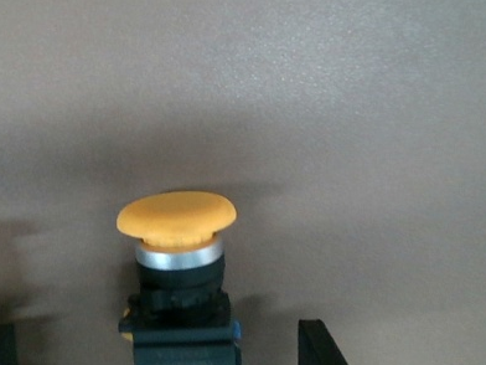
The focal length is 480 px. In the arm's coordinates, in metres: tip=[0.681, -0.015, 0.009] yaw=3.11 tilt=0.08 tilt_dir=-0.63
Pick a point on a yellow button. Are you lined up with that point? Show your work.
Yellow button: pixel (176, 286)
Spot straight below the gripper: (157, 330)
Gap right in the image ≈ 0.007 m
Gap up in the image ≈ 0.017 m
Image right, in the arm's axes = (cos(yaw), sin(yaw)) = (cos(3.11), sin(3.11)) = (-1.000, 0.032)
Image up, in the arm's axes = (-sin(yaw), cos(yaw)) = (-0.032, -1.000)
Move = gap right · image right + gap up · image up = 0.007 · (-1.000, 0.032) + 0.017 · (-0.032, -1.000) = (-0.008, -0.017) m
Target = tip + move = (0.681, -0.015) + (-0.008, -0.017) = (0.673, -0.032) m
Distance to move = √((-0.008)² + (-0.017)²) = 0.019 m
Lined up (within 0.02 m)? 0.019 < 0.02, so yes
